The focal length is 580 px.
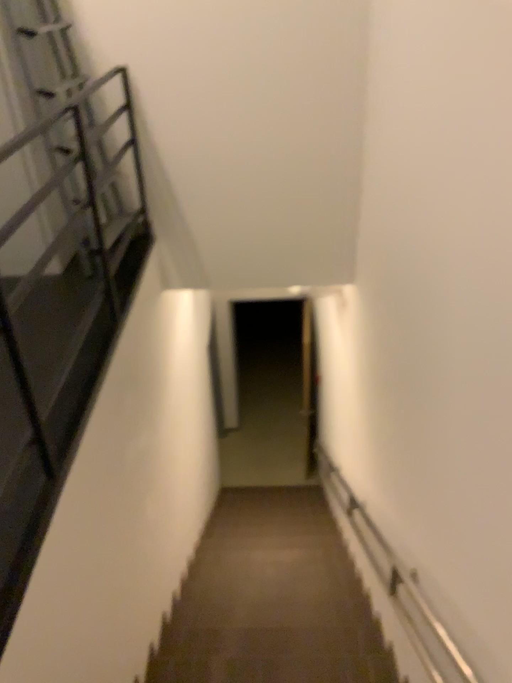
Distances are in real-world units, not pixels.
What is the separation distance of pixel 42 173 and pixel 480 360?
202cm

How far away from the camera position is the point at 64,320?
252 centimetres

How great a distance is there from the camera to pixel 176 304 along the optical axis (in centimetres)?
430

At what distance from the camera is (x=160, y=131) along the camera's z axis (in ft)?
10.1

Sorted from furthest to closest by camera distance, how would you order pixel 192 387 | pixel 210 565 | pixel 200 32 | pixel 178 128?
1. pixel 192 387
2. pixel 210 565
3. pixel 178 128
4. pixel 200 32

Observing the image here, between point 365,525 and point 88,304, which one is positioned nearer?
point 88,304

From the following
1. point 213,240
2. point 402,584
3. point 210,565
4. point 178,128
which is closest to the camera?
point 402,584

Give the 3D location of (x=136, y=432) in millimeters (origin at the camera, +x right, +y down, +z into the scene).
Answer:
(-595, 490, 2891)

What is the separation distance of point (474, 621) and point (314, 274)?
2.32 m

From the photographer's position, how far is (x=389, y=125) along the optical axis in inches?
89.4

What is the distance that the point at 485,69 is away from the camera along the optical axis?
132 cm

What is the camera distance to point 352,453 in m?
3.66

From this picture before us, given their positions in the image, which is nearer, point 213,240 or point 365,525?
point 365,525

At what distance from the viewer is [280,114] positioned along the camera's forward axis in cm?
305

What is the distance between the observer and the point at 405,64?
2018mm

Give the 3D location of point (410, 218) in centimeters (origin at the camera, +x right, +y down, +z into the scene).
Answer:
(54, -40, 202)

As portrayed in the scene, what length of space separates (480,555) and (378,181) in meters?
1.61

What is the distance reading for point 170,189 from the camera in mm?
3266

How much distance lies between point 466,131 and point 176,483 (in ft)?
10.1

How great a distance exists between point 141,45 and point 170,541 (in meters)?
2.78

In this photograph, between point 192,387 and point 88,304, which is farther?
point 192,387

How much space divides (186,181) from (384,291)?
1.37 m

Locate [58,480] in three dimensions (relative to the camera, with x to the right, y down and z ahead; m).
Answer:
(-0.61, 0.46, 1.81)
